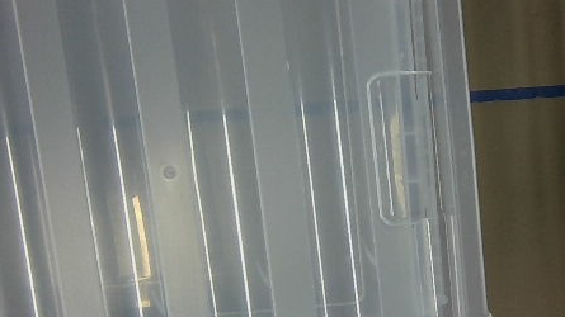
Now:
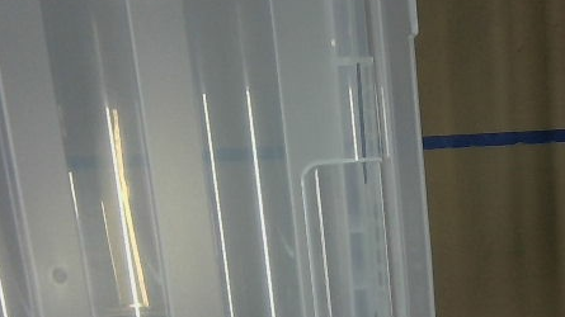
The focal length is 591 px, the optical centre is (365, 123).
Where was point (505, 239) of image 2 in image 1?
[528, 183]
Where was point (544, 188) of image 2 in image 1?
[560, 137]
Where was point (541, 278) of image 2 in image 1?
[560, 219]
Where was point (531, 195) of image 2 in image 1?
[549, 144]
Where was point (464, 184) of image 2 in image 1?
[489, 134]
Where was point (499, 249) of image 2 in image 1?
[522, 192]
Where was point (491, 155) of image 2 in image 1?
[514, 108]
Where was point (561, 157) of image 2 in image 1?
out of view
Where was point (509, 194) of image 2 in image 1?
[530, 143]
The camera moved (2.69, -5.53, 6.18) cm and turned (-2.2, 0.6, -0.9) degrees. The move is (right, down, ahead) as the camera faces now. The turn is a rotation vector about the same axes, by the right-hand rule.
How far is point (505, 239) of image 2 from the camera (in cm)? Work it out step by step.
Same point in image 1: (528, 183)
Lens distortion: small
With the camera's turn undone = (528, 183) rotated by (2.2, -0.6, 0.9) degrees = (520, 163)
Disparity in y = 163 - 239 = -76 px
Pixels from centre = 163 - 123 = 40 px
Depth = (focal length * move down - pixels from centre * move ahead) / disparity = (591 * (-5.53) - 40 * 6.18) / (-76) = (-3268.23 - 247.2) / (-76) = -3515.43 / (-76) = 46.3 cm
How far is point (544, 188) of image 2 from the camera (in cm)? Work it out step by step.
Same point in image 1: (560, 137)
Lens distortion: small
With the camera's turn undone = (560, 137) rotated by (2.2, -0.6, 0.9) degrees = (553, 117)
Disparity in y = 117 - 188 = -71 px
Pixels from centre = 117 - 123 = -6 px
Depth = (focal length * move down - pixels from centre * move ahead) / disparity = (591 * (-5.53) - (-6) * 6.18) / (-71) = (-3268.23 - (-37.08)) / (-71) = -3231.15 / (-71) = 45.5 cm
